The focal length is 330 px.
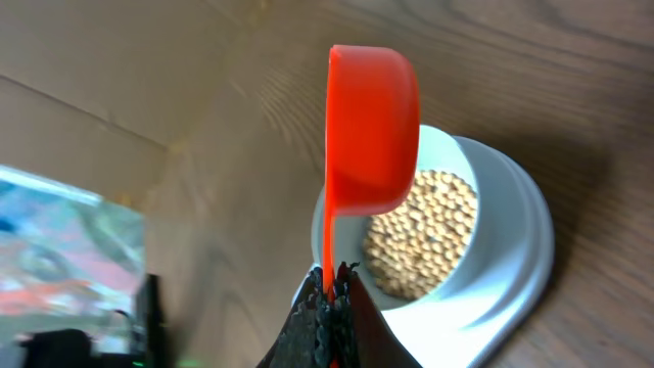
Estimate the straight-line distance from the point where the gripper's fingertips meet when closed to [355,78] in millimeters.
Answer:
68

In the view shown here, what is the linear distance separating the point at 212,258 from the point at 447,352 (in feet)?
1.360

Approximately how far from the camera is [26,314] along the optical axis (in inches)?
40.12

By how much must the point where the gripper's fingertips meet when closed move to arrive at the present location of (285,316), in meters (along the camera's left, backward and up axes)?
(0.041, -0.263, -0.110)

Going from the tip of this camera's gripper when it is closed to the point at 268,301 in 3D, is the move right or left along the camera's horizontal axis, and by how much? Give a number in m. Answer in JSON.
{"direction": "left", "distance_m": 0.065}

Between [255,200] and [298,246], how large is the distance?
0.142 metres

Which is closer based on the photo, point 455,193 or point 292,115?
point 455,193

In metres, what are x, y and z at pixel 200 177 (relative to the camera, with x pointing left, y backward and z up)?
(0.262, -0.704, 0.011)

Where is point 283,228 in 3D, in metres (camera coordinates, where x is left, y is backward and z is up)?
(0.051, -0.421, -0.058)

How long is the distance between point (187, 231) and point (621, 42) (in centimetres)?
66.1

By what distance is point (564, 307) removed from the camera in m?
0.192

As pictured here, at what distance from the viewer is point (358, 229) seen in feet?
0.839

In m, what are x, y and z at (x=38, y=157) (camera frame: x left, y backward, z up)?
(0.703, -0.808, 0.060)

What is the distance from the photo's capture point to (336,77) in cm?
10.2

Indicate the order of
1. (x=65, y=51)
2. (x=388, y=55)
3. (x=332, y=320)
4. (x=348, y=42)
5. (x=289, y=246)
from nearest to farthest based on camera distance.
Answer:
(x=332, y=320) < (x=388, y=55) < (x=289, y=246) < (x=348, y=42) < (x=65, y=51)

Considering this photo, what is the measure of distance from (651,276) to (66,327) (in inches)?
56.60

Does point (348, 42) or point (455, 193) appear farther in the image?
point (348, 42)

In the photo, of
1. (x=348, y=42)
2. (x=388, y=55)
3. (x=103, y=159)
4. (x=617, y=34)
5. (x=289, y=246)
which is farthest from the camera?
(x=103, y=159)

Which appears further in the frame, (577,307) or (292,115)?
(292,115)

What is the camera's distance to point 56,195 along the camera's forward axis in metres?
0.903

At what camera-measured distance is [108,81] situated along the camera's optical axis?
0.796 meters

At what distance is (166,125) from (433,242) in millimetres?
864

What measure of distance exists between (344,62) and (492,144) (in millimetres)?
204

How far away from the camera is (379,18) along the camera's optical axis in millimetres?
449

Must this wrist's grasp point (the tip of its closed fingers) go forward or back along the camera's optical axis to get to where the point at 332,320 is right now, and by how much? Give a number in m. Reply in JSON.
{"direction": "back", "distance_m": 0.022}

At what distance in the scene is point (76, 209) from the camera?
94.4cm

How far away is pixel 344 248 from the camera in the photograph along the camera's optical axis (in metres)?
0.247
